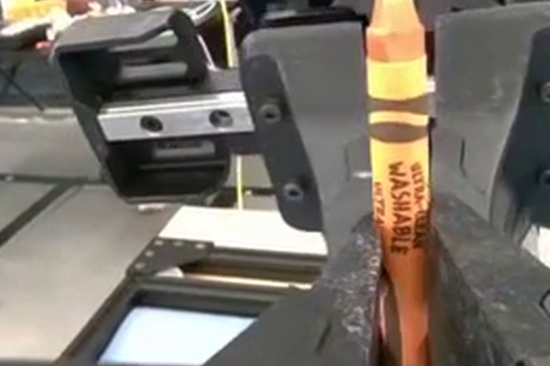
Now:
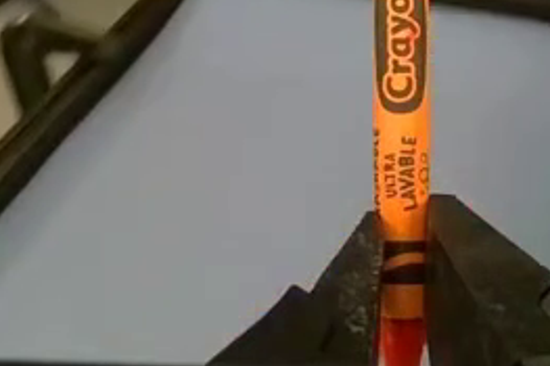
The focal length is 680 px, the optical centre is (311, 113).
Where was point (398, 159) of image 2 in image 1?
moved
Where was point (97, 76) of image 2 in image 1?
out of view
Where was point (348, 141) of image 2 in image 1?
out of view
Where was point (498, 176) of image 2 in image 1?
out of view
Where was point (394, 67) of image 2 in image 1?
moved
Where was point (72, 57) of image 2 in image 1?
out of view
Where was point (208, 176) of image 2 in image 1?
out of view
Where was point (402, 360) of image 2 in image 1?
on the gripper
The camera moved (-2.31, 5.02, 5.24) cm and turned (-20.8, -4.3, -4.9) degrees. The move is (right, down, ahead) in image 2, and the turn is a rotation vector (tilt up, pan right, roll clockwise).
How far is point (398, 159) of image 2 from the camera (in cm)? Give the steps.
Same point in image 1: it moved, so can't triangulate
Depth ≈ 9.9 cm
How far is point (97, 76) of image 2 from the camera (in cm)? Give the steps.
Same point in image 1: out of view, so can't triangulate
Depth ≈ 41.3 cm
